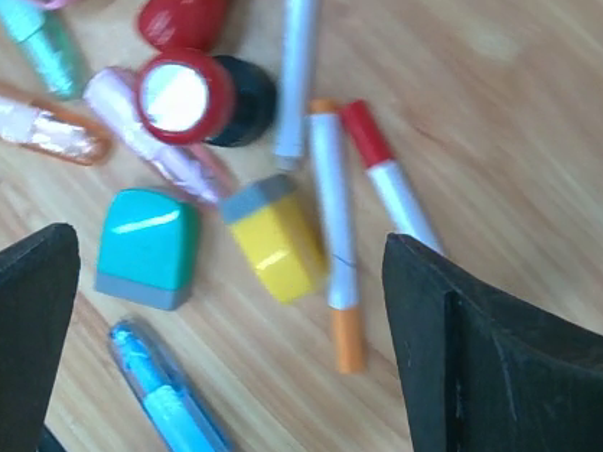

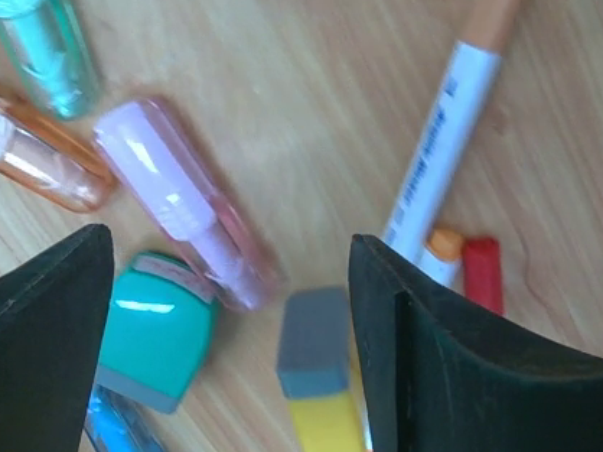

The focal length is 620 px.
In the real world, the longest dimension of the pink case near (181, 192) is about 85 mm.
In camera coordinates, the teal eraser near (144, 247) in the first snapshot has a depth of 285 mm.
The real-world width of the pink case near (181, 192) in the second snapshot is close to 23 mm.
